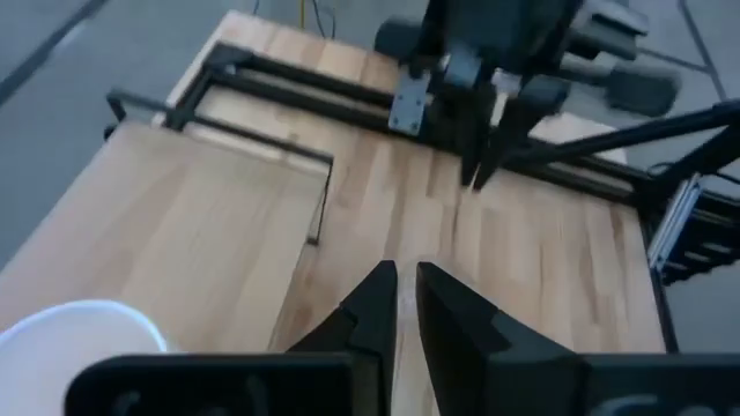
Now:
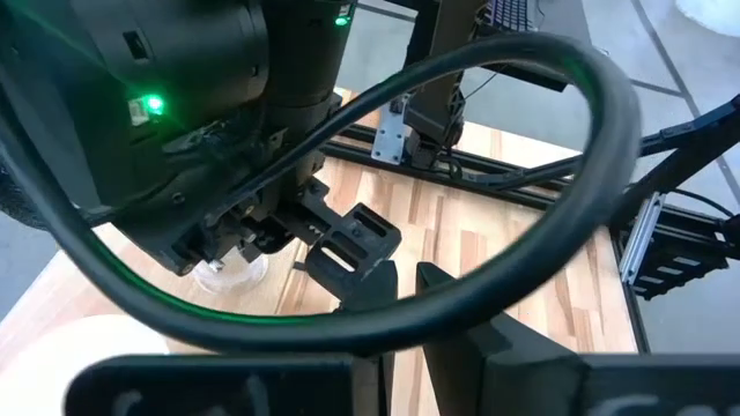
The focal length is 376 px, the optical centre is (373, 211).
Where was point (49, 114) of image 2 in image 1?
moved
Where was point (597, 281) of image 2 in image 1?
[623, 267]
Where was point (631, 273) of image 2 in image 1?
[660, 259]
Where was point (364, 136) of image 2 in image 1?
[379, 102]
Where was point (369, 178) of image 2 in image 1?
[385, 148]
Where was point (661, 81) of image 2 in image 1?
[689, 56]
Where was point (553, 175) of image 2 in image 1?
[583, 151]
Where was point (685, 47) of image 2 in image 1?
[716, 20]
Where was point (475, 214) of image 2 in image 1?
[498, 190]
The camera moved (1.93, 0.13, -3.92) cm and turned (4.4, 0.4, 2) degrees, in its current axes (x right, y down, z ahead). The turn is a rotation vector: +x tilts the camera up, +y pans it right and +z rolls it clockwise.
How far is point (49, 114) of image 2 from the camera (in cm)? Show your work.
In image 1: it moved, so can't triangulate
Depth ≈ 9.6 cm
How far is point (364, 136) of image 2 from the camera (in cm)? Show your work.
In image 1: (379, 102)
Lens distortion: small
Corrected for the turn = (379, 102) rotated by (-4.4, -0.4, -2) degrees = (373, 133)
Disparity in x = 373 - 364 = 9 px, too small to triangulate
Depth ≈ 66.9 cm
